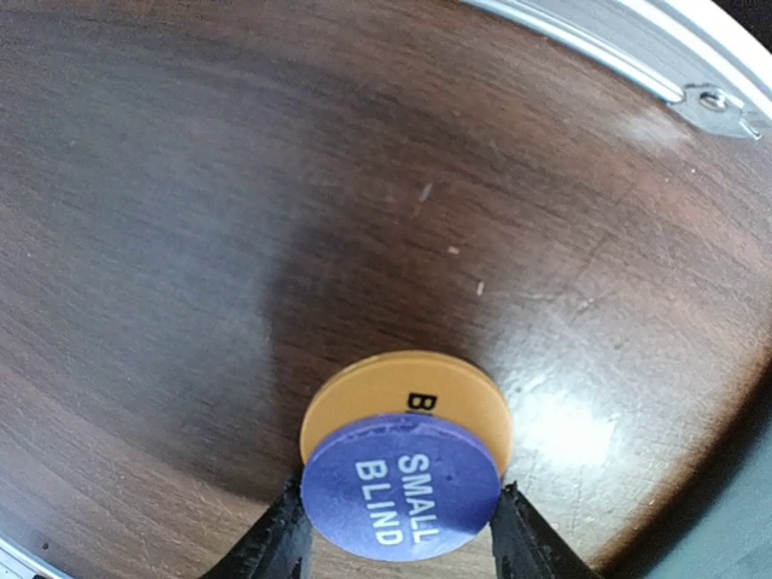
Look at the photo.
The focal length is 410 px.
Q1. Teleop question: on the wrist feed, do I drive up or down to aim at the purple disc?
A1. Up.

